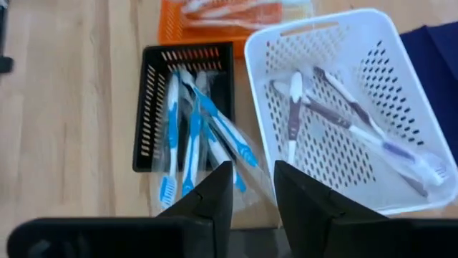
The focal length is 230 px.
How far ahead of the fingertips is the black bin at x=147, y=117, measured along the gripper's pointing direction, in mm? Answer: 164 mm along the approach axis.
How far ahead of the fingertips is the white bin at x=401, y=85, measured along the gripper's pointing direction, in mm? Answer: 128 mm along the approach axis.
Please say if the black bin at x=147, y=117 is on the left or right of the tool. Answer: Easy: left.
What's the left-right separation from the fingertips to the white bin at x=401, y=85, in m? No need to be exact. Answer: Roughly 0.16 m right.
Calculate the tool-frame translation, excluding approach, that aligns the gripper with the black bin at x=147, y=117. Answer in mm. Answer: Move 109 mm left and 27 mm down.
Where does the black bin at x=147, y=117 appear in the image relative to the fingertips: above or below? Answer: The black bin at x=147, y=117 appears above the fingertips in the image.
